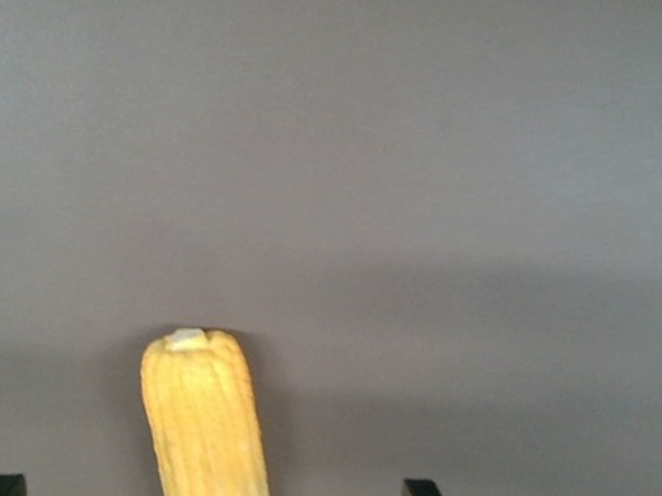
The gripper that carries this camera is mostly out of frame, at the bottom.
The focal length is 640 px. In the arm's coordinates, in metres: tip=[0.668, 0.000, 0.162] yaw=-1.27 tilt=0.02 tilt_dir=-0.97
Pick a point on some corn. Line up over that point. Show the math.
Corn: at (197, 391)
Spot straight below the gripper: (229, 364)
Error right in the picture ~ -0.015 m
Error up in the picture ~ -0.010 m
Picture right, in the arm's axes = (cos(yaw), sin(yaw)) = (cos(-1.27), sin(-1.27)) = (0.296, -0.955)
Picture up, in the arm's axes = (-sin(yaw), cos(yaw)) = (0.955, 0.296)
Move = error right * picture right + error up * picture up = -0.015 * (0.296, -0.955) + (-0.010) * (0.955, 0.296) = (-0.014, 0.011) m
New position = tip + move = (0.668, 0.000) + (-0.014, 0.011) = (0.654, 0.011) m
Distance to move = sqrt((-0.014)**2 + 0.011**2) = 0.018 m
Lined up before the move (within 0.02 m)? 0.018 < 0.02, so yes
